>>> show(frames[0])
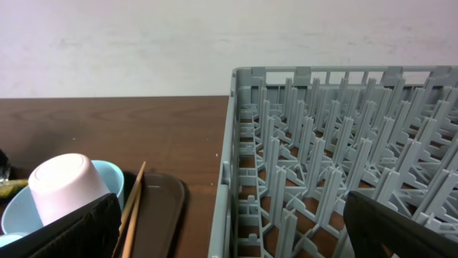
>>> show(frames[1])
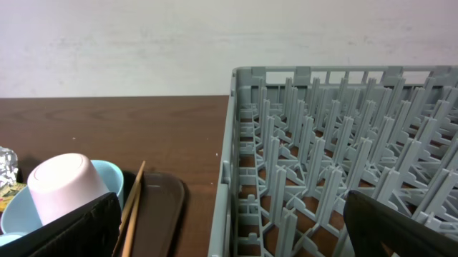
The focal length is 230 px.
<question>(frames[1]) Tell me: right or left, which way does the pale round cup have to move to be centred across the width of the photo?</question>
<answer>right</answer>
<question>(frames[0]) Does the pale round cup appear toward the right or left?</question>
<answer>left</answer>
